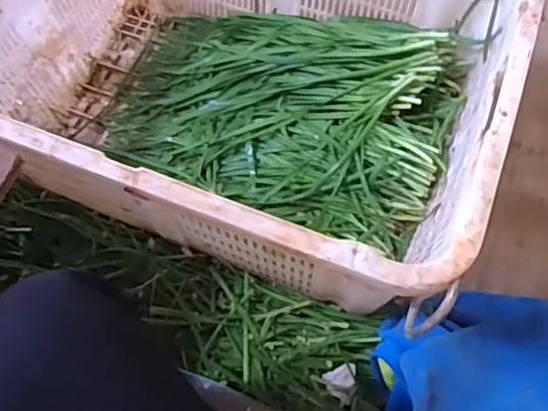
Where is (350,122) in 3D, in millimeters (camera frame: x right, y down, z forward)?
(106, -116, 798)

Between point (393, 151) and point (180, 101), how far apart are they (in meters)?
0.375

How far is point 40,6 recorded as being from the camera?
2.823ft

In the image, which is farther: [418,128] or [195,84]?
[195,84]

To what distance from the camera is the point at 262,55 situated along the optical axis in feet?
2.901

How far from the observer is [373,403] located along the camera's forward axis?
2.577 feet

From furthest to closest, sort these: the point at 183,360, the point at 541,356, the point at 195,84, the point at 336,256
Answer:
1. the point at 195,84
2. the point at 183,360
3. the point at 541,356
4. the point at 336,256

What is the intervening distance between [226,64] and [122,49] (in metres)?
0.239

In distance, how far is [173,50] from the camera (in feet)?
3.350

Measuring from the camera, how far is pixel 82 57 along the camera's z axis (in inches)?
39.26

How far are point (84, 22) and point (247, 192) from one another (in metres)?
0.432

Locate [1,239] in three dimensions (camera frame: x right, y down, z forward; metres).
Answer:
(-0.389, 0.047, 0.840)

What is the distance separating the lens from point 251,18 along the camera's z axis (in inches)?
38.53

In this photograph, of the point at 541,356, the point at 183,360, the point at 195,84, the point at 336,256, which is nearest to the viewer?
the point at 336,256

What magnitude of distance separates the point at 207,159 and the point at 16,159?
0.333 m

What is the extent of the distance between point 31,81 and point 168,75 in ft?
0.709

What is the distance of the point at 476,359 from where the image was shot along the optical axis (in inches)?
28.81

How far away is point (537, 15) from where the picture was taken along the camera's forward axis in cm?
61.0

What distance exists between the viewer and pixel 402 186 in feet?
2.583

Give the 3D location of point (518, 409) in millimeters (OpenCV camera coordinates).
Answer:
(290, 239, 708)

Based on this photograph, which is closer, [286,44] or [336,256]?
[336,256]

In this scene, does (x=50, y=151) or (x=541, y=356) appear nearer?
(x=50, y=151)

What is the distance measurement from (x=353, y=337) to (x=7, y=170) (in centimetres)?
49.4
